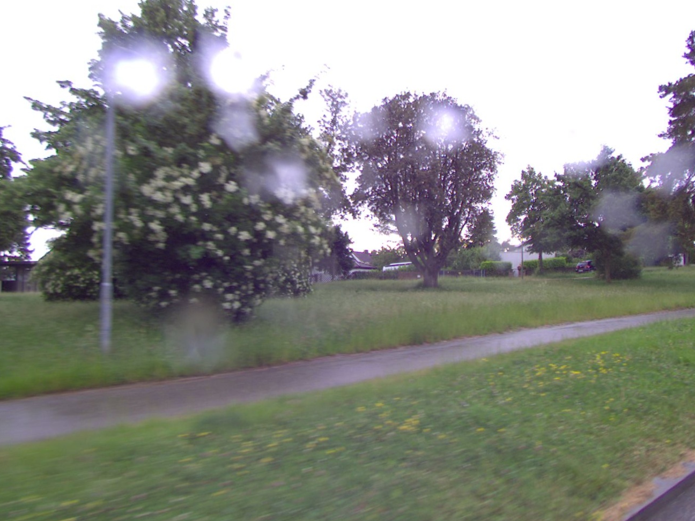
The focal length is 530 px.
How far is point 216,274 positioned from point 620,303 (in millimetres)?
12558

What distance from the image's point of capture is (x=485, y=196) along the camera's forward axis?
106 ft

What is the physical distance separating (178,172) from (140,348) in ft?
9.29

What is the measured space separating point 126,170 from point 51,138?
251 inches

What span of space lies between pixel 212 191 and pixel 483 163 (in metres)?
23.6

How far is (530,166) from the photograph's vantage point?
1889 inches

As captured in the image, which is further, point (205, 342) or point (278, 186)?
point (278, 186)

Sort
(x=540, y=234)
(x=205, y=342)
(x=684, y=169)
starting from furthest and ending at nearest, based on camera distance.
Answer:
(x=540, y=234), (x=684, y=169), (x=205, y=342)

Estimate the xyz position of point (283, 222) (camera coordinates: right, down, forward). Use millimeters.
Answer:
(-1164, -664, 9661)

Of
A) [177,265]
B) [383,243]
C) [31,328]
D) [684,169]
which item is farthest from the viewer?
[383,243]

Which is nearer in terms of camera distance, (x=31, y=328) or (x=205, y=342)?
(x=205, y=342)

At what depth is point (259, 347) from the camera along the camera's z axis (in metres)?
7.68

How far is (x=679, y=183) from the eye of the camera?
2688cm

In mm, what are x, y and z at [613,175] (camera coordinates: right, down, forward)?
(17880, -5520, 35691)

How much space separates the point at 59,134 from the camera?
41.0ft

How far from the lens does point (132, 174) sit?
9338mm

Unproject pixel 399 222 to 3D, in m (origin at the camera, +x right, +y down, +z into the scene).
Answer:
(3.20, -2.21, 32.48)

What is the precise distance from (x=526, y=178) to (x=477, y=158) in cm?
2159

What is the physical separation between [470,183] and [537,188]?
64.8 ft

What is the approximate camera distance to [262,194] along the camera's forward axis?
1052 cm

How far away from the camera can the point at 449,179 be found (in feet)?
102

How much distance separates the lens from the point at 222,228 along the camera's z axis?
939cm

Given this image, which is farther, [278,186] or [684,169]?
[684,169]
